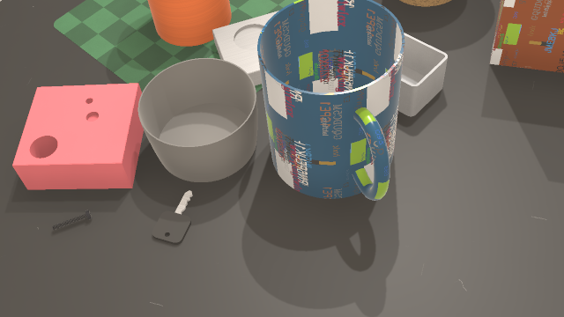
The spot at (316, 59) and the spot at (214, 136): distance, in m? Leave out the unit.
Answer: 0.10
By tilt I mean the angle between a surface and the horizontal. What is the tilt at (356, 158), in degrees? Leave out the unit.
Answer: 90
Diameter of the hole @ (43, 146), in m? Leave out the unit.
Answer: 0.02
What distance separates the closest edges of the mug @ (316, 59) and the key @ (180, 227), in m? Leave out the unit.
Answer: 0.07
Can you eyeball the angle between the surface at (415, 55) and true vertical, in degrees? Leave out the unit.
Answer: 0
